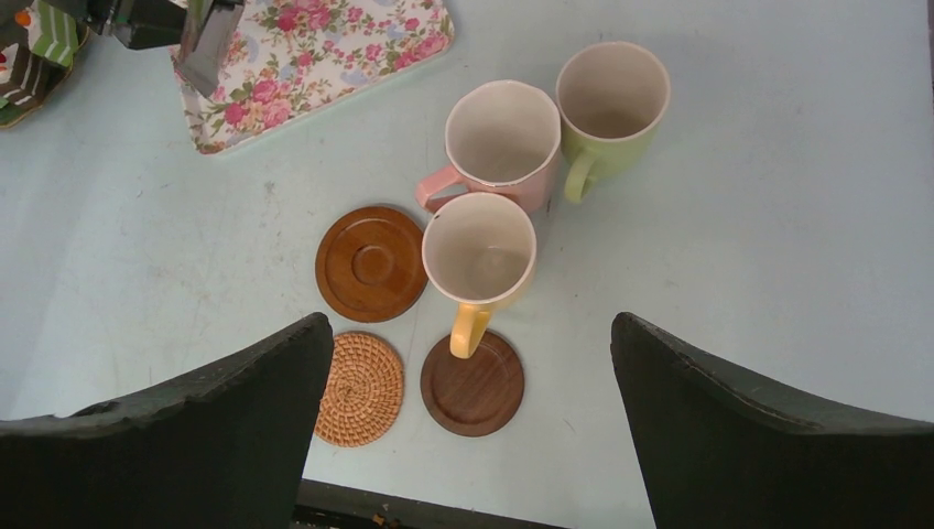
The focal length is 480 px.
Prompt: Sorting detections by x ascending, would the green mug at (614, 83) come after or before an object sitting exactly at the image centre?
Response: after

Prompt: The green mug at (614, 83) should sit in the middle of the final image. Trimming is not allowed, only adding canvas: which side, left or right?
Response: right

